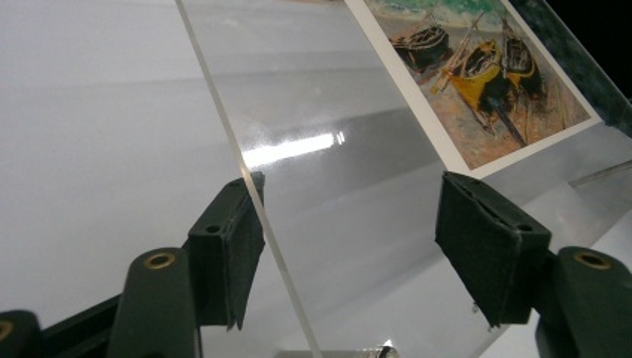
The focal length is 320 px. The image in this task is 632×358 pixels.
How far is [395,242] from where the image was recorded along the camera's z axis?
182mm

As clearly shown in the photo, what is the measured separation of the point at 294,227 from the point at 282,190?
0.023m

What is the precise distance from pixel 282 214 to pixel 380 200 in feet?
0.206

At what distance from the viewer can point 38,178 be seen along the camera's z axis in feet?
0.491

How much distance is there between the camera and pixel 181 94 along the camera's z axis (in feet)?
0.712

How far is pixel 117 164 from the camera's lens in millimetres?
167

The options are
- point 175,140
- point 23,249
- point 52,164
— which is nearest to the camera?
point 23,249

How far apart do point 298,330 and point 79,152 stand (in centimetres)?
14.1

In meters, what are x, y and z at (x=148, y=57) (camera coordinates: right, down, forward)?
(-0.122, -0.088, 0.233)

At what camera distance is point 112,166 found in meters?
0.166

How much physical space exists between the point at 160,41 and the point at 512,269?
10.85 inches

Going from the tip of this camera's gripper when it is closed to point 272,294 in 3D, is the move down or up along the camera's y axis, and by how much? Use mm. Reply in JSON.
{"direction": "down", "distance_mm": 44}

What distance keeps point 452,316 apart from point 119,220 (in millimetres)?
167

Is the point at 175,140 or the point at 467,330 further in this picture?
the point at 175,140

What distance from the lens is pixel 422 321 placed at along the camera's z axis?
0.503 feet

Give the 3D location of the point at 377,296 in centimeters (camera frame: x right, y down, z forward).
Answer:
(3.0, 5.7, 15.7)

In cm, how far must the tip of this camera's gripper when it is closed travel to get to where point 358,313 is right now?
6.2

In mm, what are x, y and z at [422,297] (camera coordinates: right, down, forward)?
(54, 60, 164)

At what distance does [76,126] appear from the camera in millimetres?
175

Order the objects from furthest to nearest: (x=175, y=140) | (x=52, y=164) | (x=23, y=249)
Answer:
1. (x=175, y=140)
2. (x=52, y=164)
3. (x=23, y=249)

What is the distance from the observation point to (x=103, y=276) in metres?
0.131

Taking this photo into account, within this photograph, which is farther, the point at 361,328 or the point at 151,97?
the point at 151,97

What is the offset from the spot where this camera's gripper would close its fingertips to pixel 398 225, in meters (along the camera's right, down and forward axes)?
(0.039, 0.020, 0.076)

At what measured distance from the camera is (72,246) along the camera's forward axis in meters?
0.135

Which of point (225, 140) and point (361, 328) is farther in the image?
point (225, 140)

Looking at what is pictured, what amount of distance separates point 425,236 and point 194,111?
165 millimetres

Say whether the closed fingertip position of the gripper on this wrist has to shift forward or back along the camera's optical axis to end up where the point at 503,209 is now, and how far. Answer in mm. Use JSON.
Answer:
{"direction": "back", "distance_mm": 36}
